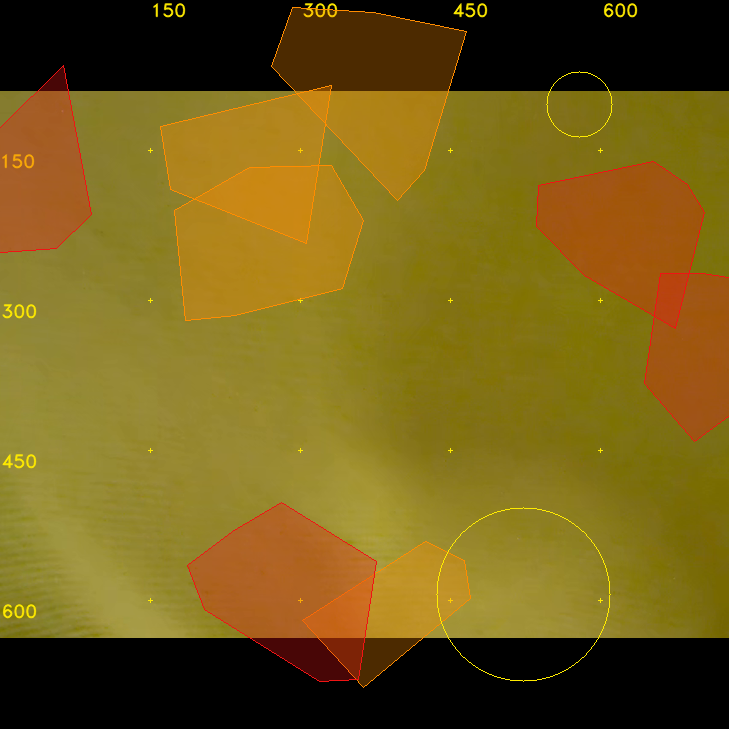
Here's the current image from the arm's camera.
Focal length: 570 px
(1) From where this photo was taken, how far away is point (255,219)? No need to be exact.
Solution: 80 mm
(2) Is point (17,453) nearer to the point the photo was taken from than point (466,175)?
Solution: no
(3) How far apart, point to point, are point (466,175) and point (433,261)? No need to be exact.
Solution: 10 mm
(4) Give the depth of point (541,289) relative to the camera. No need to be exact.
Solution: 72 mm
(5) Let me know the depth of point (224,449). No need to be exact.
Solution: 90 mm
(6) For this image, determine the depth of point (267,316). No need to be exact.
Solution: 82 mm
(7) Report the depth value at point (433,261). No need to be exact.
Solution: 75 mm
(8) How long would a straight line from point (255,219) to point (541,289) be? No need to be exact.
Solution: 36 mm
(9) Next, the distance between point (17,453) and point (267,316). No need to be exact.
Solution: 42 mm
